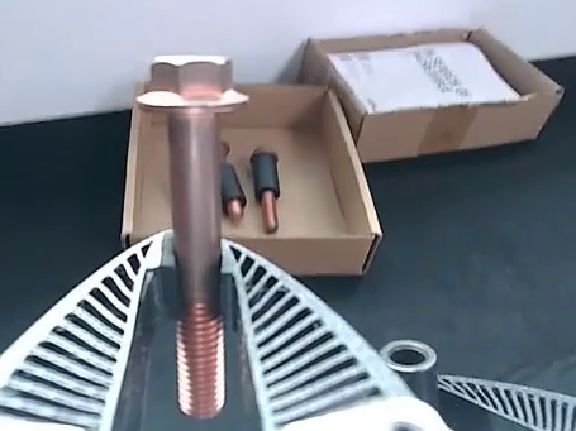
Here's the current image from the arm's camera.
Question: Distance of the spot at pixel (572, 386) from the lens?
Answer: Approx. 0.404 meters.

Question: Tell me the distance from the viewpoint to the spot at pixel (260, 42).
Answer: Approx. 0.569 meters.

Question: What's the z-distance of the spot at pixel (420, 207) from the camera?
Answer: Approx. 0.511 meters.

